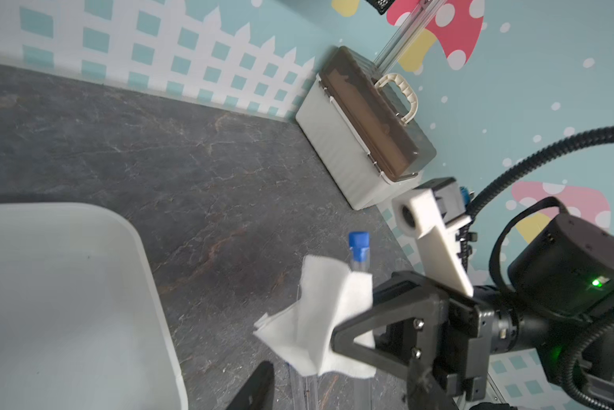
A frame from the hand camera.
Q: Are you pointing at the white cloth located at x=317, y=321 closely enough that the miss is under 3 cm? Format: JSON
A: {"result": false}
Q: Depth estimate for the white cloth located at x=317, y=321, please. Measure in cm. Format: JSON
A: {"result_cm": 19.4}
